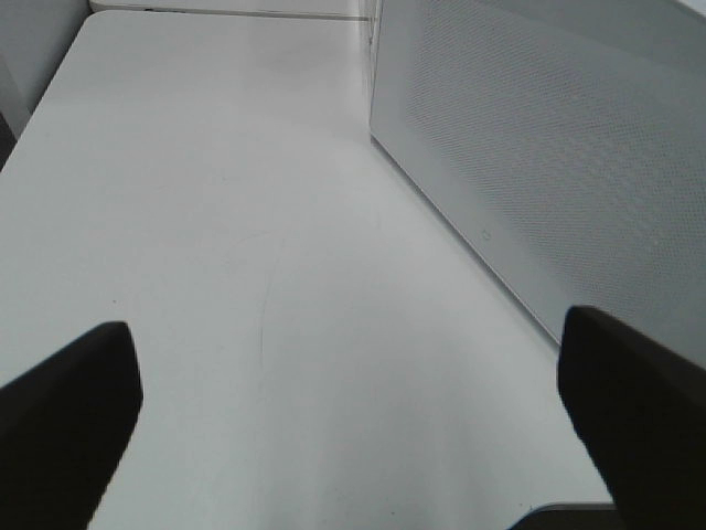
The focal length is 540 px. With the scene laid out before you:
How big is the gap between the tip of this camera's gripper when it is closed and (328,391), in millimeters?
264

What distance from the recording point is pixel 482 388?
38.2cm

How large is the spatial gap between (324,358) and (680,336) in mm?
220

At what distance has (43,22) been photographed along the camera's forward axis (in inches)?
22.62

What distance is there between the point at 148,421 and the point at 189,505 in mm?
61

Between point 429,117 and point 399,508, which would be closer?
point 399,508

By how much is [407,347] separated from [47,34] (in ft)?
1.649

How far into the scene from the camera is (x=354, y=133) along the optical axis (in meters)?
0.550

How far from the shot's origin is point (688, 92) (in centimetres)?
25.2

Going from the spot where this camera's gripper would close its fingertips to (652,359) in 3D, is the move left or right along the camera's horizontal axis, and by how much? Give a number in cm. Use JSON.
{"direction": "right", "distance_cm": 5.2}

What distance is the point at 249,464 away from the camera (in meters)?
0.342

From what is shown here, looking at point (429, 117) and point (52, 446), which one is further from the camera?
point (429, 117)

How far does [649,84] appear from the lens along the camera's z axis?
0.880ft

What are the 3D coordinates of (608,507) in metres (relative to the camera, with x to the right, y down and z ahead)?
(0.159, 0.165, 0.340)

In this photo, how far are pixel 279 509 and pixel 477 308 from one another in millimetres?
202

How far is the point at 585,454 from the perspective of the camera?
1.172ft

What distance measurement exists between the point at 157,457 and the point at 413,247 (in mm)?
245

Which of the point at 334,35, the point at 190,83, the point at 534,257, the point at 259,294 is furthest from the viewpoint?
the point at 334,35

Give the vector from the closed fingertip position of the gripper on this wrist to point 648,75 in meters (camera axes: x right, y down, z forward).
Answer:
(0.144, -0.112, 0.146)

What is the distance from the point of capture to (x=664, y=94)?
0.864 feet

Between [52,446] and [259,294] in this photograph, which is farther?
[259,294]

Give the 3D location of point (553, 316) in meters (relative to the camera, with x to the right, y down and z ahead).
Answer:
(0.147, 0.055, 0.398)

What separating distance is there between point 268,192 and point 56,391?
0.409 m

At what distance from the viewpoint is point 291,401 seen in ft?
1.209

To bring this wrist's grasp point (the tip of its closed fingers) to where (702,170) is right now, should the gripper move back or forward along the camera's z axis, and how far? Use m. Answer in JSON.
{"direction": "forward", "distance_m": 0.140}

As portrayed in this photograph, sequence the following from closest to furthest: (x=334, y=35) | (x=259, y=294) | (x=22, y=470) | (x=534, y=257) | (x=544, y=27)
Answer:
(x=22, y=470), (x=544, y=27), (x=534, y=257), (x=259, y=294), (x=334, y=35)

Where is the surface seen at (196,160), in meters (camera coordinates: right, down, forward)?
(-0.144, -0.075, 0.512)
